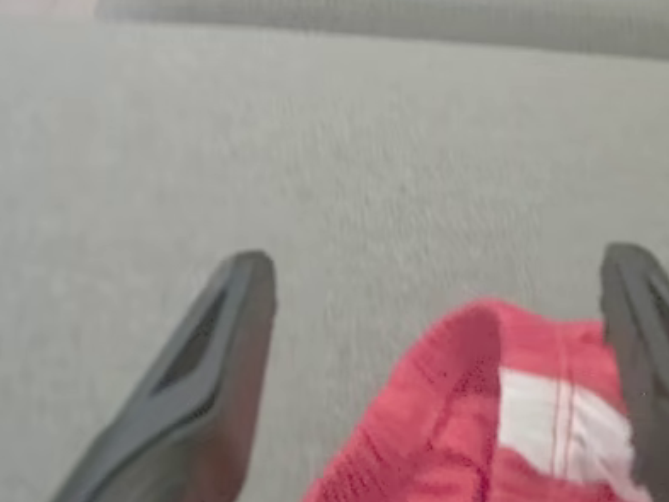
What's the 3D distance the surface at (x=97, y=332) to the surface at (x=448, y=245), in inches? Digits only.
4.7
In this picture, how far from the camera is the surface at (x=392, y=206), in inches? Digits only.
12.2
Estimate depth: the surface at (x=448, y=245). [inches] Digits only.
11.6
